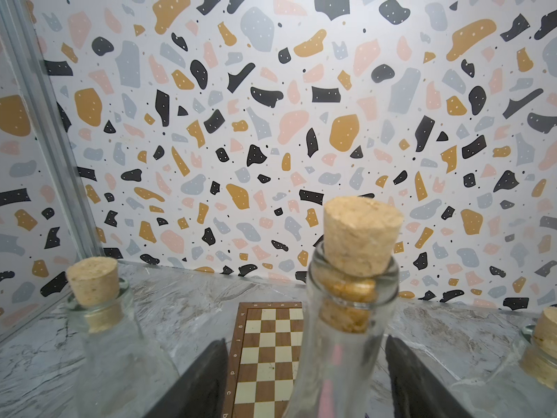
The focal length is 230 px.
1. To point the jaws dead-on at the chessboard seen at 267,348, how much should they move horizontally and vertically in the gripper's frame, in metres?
Go 0.064 m left and 0.250 m down.
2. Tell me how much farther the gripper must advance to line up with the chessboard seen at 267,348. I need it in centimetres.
I'd say 18.0 cm.
